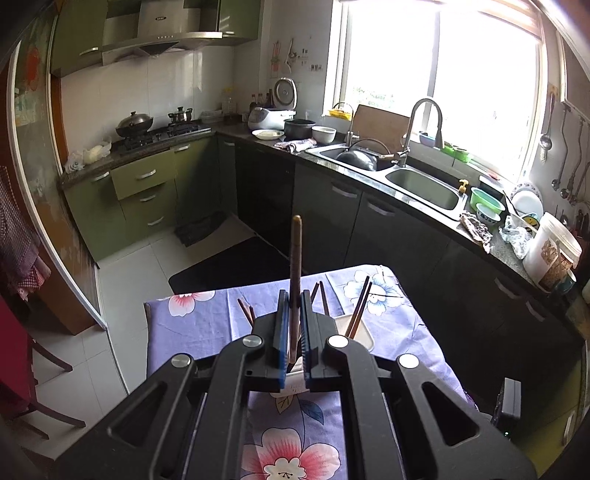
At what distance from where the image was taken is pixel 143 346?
1.001 m

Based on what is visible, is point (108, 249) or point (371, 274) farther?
point (108, 249)

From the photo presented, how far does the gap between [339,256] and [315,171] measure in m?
0.448

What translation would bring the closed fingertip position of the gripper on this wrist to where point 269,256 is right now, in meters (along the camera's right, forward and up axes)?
(-0.172, 1.507, -0.070)

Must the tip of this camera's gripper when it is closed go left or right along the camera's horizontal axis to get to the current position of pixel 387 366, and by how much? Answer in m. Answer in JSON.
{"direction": "right", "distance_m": 0.035}

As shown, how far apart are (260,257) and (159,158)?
3.339 feet

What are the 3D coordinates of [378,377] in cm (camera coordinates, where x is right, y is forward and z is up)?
(2.9, 6.4, -4.7)

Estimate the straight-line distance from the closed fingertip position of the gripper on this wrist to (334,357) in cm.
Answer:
5.7

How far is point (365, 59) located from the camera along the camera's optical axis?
115.4 cm

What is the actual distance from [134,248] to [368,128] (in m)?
1.980

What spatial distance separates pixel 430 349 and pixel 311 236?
0.938 metres

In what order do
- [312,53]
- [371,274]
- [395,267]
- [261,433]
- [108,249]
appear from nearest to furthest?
[261,433] → [371,274] → [395,267] → [312,53] → [108,249]

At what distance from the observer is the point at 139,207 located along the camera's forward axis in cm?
141.6

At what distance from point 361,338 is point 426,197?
3.376 ft

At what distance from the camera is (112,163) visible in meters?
1.091

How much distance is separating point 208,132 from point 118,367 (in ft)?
5.672

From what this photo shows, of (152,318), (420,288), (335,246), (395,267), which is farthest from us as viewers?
(335,246)

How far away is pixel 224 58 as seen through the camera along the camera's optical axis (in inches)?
64.98

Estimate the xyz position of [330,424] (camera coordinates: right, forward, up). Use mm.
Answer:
(65, 291, -311)

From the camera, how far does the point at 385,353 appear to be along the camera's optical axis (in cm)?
40.0

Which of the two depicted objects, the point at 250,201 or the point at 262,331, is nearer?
the point at 262,331

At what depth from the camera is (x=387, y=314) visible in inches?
18.99

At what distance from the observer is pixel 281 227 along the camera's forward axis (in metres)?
1.467

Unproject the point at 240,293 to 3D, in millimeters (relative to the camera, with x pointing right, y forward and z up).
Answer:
(-122, 508, -120)

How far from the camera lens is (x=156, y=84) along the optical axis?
53.91 inches

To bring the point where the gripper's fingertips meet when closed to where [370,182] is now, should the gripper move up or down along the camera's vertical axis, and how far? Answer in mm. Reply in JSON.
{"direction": "up", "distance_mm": 273}

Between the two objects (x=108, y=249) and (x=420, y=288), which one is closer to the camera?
(x=420, y=288)
